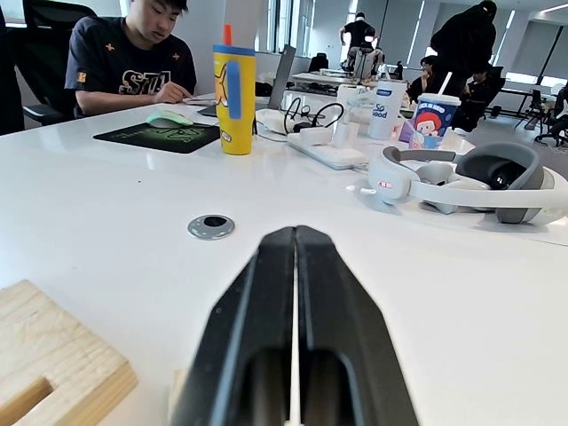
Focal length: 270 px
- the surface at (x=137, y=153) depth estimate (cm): 55.5
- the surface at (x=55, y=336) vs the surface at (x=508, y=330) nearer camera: surface at (x=55, y=336)
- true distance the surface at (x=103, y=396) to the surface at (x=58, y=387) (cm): 2.3
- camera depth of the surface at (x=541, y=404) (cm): 18.6
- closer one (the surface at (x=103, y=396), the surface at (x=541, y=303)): surface at (x=103, y=396)
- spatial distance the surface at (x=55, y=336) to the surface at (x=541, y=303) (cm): 42.3
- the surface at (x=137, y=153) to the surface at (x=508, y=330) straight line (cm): 64.7
